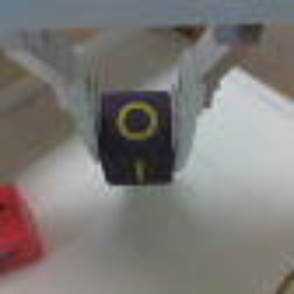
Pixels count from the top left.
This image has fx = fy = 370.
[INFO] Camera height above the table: 216 mm
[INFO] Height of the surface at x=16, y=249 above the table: 26 mm
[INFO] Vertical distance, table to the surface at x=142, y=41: 0 mm
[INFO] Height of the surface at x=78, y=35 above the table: 74 mm
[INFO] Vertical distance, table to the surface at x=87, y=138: 52 mm
